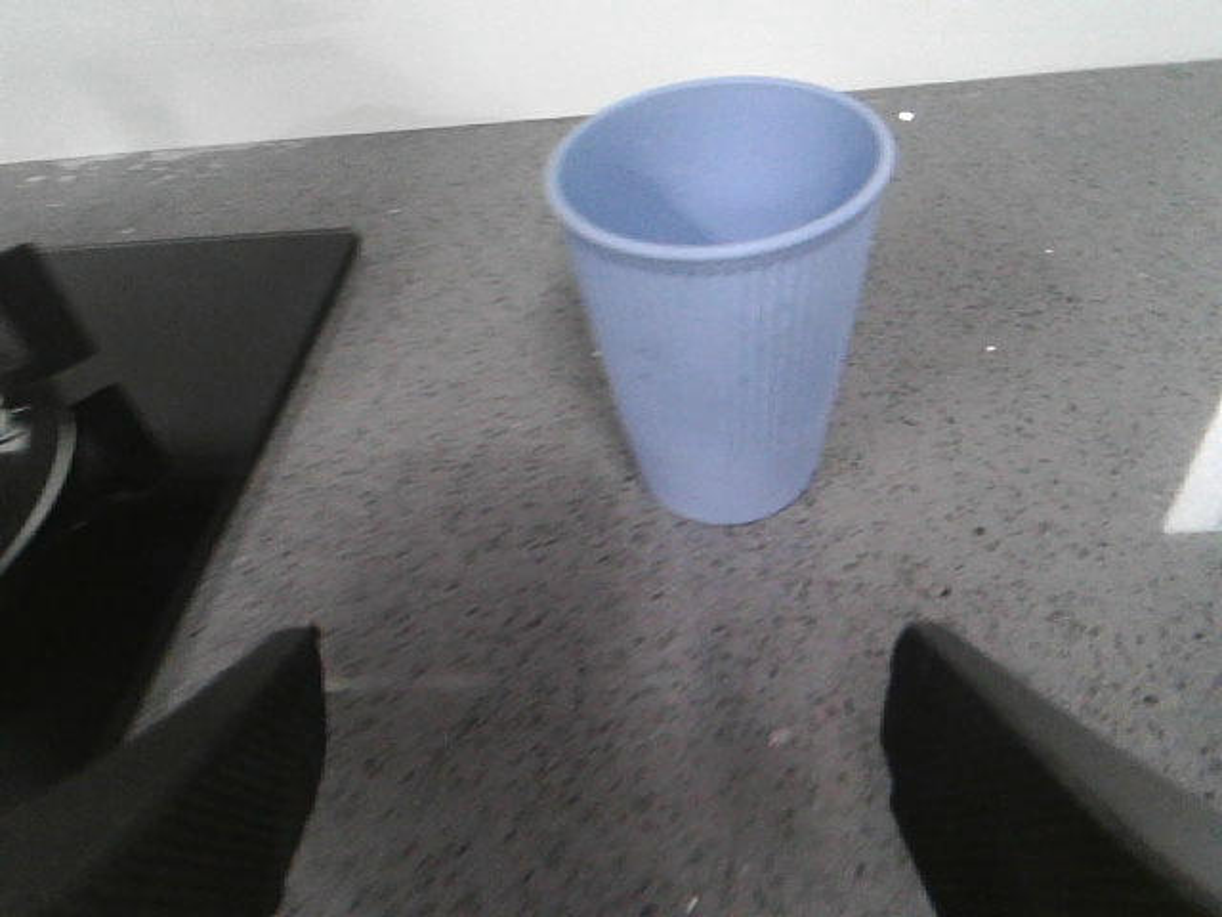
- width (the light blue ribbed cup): 69 mm.
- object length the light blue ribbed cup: 111 mm.
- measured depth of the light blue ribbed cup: 262 mm.
